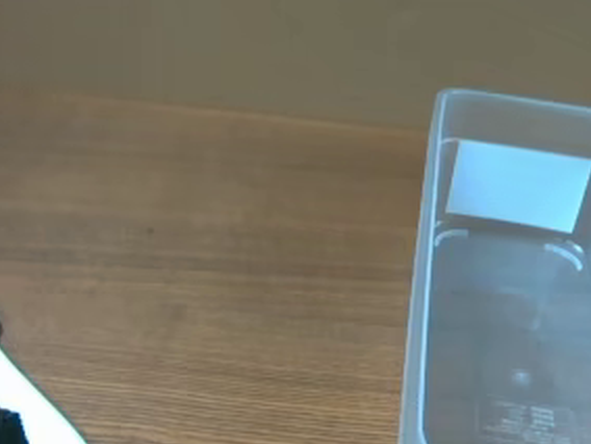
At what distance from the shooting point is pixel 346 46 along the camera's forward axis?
0.586 meters

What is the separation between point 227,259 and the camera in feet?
1.403

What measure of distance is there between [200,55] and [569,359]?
1.330ft

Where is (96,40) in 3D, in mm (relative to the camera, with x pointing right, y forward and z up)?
(-174, 610, 160)

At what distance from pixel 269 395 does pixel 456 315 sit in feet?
0.403

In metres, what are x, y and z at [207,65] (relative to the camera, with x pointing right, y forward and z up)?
(-0.078, 0.610, 0.140)

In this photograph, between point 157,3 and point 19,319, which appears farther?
point 157,3

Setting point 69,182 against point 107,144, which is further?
point 107,144

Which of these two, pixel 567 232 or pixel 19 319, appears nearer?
pixel 19 319

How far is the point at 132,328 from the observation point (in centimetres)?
36.9

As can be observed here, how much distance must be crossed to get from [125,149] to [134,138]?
2.2cm

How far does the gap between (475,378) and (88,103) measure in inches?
16.92

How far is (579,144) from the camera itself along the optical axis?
0.425m

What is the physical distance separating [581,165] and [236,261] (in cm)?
23.4

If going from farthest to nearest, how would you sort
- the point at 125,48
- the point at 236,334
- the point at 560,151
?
the point at 125,48, the point at 560,151, the point at 236,334

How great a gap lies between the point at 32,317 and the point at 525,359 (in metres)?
0.265

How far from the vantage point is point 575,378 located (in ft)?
1.146

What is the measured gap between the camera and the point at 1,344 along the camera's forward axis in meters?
0.354

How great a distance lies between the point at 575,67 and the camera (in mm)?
572

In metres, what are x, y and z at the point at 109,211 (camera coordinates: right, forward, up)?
(-0.123, 0.465, 0.007)

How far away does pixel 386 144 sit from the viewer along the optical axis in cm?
58.5

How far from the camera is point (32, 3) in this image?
59.8cm

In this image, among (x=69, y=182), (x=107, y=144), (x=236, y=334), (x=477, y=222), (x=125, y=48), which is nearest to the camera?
(x=236, y=334)
